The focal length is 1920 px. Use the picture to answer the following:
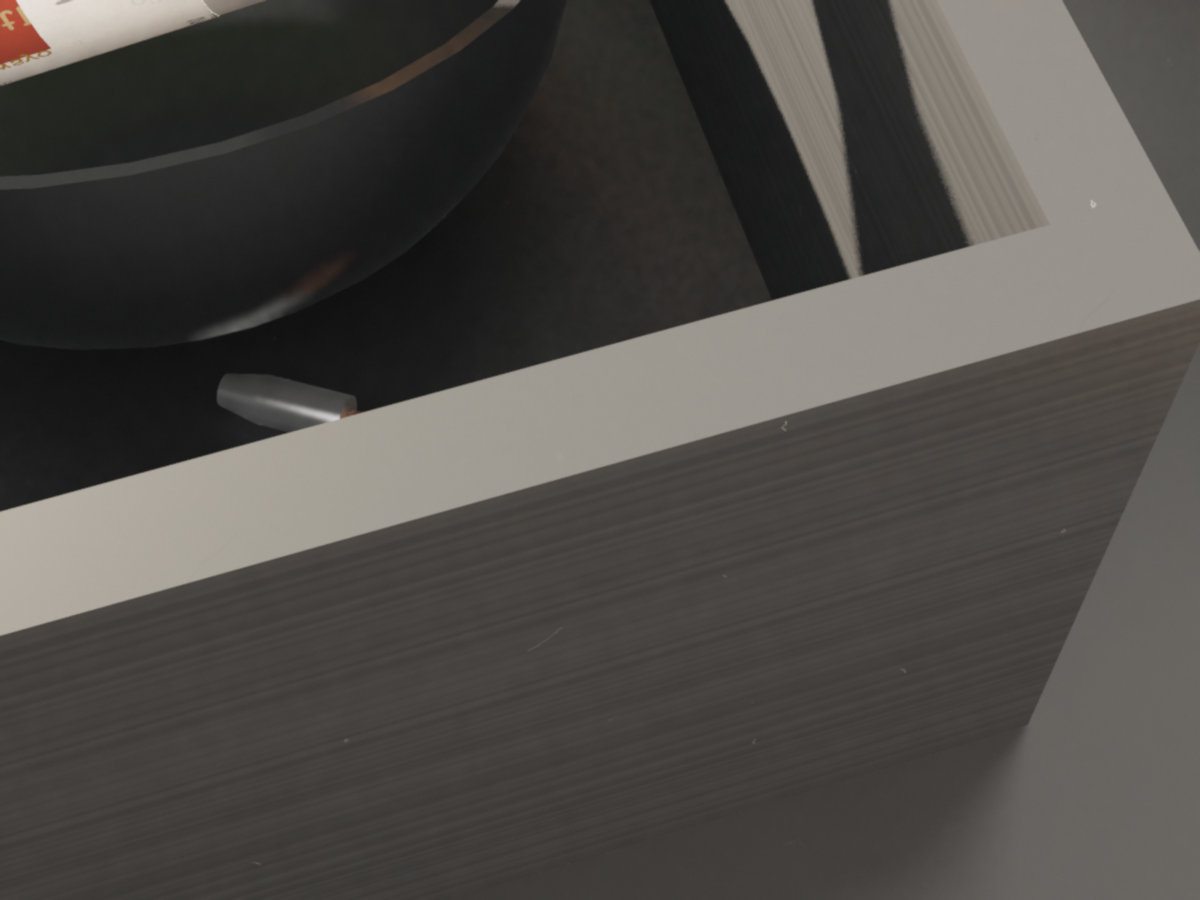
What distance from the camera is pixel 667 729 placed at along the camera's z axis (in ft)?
0.816

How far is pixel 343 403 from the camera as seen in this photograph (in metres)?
0.312

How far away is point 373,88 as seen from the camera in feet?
0.827

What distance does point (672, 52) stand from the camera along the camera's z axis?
1.160ft

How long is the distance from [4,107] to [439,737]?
0.563 ft

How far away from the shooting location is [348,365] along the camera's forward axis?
32.5 cm

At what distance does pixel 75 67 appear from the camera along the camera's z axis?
1.146 feet

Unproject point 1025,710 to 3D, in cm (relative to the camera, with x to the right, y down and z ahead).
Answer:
(6.3, 3.9, 28.7)

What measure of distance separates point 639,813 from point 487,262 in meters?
0.106

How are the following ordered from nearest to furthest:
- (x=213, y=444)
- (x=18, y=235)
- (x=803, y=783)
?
1. (x=18, y=235)
2. (x=803, y=783)
3. (x=213, y=444)

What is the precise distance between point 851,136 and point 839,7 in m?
0.018

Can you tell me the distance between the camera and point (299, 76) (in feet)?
1.148

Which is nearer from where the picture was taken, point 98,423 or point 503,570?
point 503,570

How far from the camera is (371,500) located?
0.181 meters

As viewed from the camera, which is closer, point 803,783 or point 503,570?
point 503,570

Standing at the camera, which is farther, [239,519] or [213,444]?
[213,444]

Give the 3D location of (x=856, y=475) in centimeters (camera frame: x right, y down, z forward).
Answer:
(2.7, 0.3, 20.0)

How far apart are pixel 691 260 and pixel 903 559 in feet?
0.396

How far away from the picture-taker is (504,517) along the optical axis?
185 mm

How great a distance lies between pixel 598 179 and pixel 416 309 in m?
0.041

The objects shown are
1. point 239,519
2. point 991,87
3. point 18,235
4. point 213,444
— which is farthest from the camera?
point 213,444

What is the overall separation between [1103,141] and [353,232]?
109 millimetres

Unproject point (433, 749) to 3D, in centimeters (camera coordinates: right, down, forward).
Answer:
(-2.0, 3.6, 23.1)
